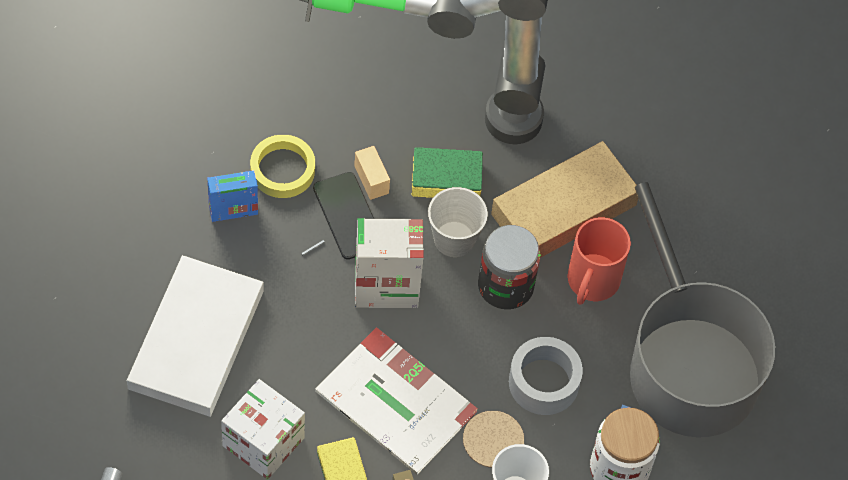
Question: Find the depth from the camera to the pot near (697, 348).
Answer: 3.60m

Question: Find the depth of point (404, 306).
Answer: 3.60m

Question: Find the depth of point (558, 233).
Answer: 3.63m

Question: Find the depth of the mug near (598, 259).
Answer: 3.66m

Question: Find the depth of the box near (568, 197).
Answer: 3.66m

